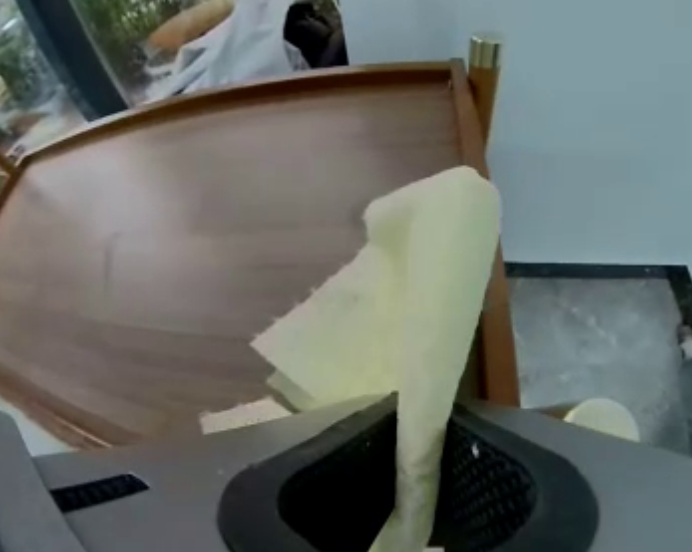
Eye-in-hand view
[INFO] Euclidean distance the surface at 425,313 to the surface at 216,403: 11.1 cm.
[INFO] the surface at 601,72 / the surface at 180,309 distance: 54.1 cm.
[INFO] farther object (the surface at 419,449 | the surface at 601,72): The surface at 601,72.
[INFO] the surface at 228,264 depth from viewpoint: 17.2 cm.
